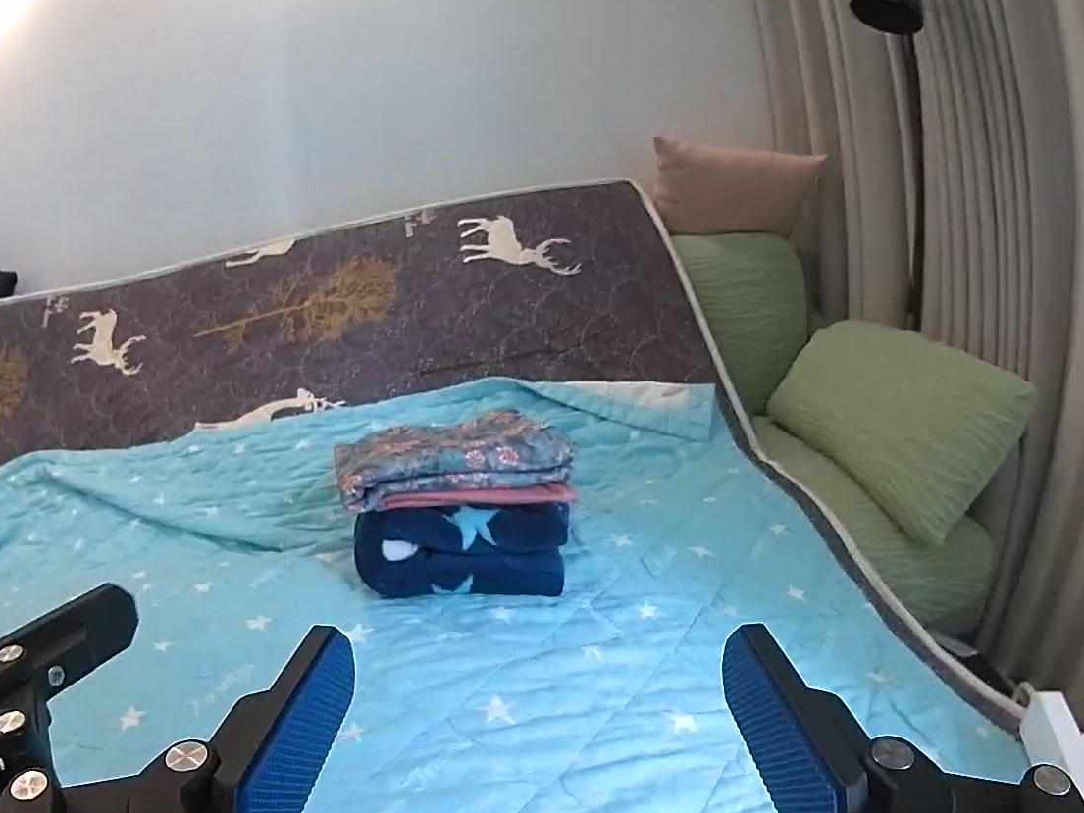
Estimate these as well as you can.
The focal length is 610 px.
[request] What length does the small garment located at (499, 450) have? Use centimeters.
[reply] 22.6 cm
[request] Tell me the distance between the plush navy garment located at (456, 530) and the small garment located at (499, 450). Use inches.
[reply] 3.3 in
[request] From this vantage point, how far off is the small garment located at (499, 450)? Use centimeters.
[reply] 56.0 cm
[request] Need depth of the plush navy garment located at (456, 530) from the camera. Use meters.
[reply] 0.549 m
